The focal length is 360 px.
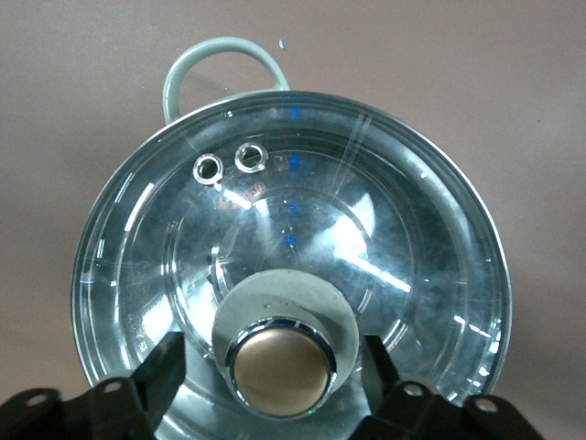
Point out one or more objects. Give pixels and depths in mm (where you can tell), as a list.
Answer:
- coppery knob [279, 367]: 132 mm
- lid [366, 229]

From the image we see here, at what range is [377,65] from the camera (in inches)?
11.88

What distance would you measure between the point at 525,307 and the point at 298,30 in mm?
322

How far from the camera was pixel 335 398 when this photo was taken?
206mm

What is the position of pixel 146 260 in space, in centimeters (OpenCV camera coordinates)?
(-9.1, 2.2, 21.4)

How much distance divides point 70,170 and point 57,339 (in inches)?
6.53

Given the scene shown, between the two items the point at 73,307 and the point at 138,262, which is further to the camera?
the point at 138,262

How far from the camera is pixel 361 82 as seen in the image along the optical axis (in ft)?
0.998

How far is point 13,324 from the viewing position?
1.127 feet

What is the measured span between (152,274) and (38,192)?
19.2cm

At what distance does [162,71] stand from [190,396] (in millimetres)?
261

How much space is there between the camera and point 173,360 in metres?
0.140

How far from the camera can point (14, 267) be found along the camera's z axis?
33.5cm

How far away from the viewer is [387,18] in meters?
0.297

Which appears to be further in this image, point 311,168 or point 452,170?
point 311,168

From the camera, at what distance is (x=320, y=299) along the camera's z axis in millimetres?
151

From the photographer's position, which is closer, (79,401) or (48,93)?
(79,401)

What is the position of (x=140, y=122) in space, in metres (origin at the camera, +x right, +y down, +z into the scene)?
(-0.138, -0.090, 0.314)
